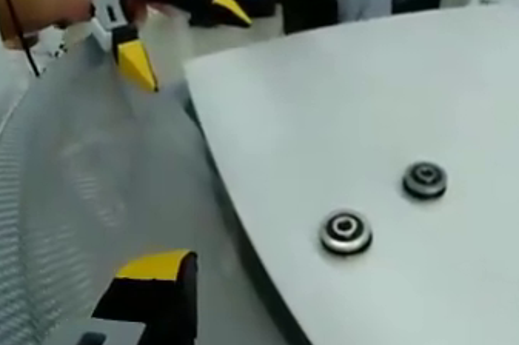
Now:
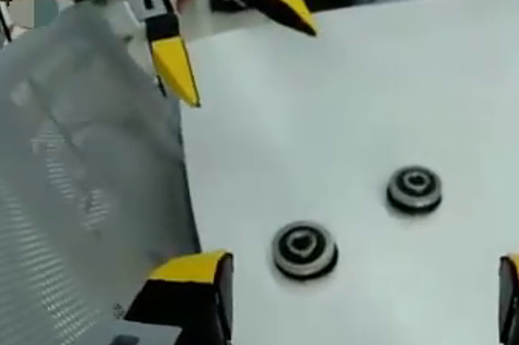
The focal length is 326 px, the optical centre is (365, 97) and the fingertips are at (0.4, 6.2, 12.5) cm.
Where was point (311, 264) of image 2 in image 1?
[352, 243]
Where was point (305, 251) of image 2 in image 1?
[348, 232]
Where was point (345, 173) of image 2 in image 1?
[357, 168]
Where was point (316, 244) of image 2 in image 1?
[356, 226]
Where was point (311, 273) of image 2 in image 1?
[352, 250]
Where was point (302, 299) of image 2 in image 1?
[346, 274]
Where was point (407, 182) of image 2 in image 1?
[419, 175]
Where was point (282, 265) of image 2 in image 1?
[328, 244]
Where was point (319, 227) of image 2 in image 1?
[357, 213]
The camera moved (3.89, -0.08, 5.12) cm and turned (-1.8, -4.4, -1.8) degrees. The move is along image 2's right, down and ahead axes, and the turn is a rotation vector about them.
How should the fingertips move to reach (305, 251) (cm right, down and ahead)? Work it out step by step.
In image 1: (348, 232)
Lens distortion: large, but it has little effect on this depth
Corrected for the turn = (348, 232) rotated by (1.8, 4.4, 1.8) degrees = (369, 220)
Disparity in x = 369 − 305 = 64 px
Pixels from centre = 369 − 365 = 4 px
Depth = (focal length × move right − pixels from centre × move ahead) / disparity = (326 × 3.89 − 4 × 5.12) / 64 = (1268.14 − 20.48) / 64 = 1247.66 / 64 = 19.5 cm
Right of the camera ≈ -4.0 cm
Down from the camera ≈ 10.1 cm
Offset = (right, down, depth) − fingertips = (-4.0, 10.1, 19.5) − (0.4, 6.2, 12.5) = (-4.4, 3.9, 7.0) cm
Between the fingers? no
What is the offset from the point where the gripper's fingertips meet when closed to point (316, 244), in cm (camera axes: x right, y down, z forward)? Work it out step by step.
In image 1: (356, 226)
Lens distortion: large, but it has little effect on this depth
Corrected for the turn = (356, 226) rotated by (1.8, 4.4, 1.8) degrees = (377, 214)
Disparity in x = 377 − 316 = 61 px
Pixels from centre = 377 − 365 = 12 px
Depth = (focal length × move right − pixels from centre × move ahead) / disparity = (326 × 3.89 − 12 × 5.12) / 61 = (1268.14 − 61.44) / 61 = 1206.7 / 61 = 19.8 cm
Right of the camera ≈ -3.3 cm
Down from the camera ≈ 9.7 cm
Offset = (right, down, depth) − fingertips = (-3.3, 9.7, 19.8) − (0.4, 6.2, 12.5) = (-3.7, 3.5, 7.3) cm
Between the fingers? no
